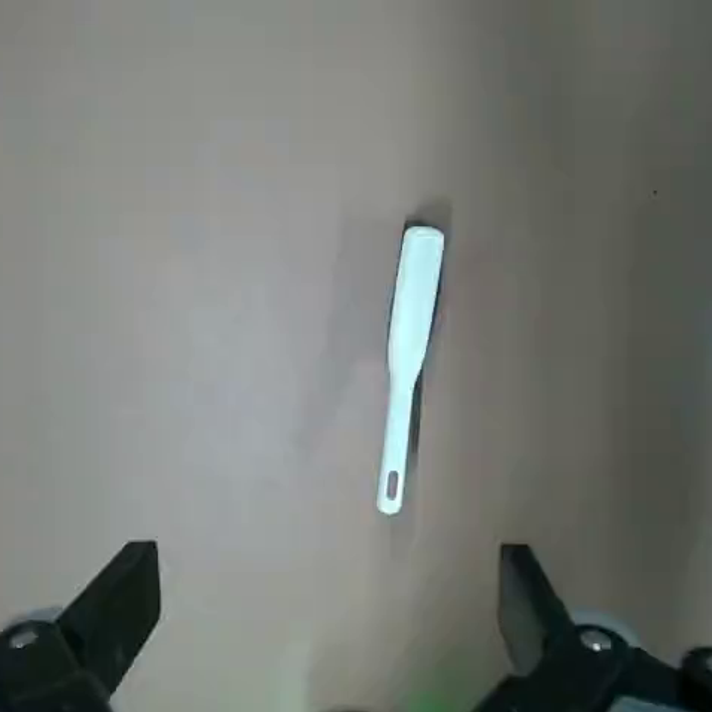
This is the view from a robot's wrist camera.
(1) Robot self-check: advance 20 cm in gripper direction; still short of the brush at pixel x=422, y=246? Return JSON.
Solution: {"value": true}
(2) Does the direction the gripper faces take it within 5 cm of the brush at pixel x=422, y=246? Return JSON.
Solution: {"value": false}
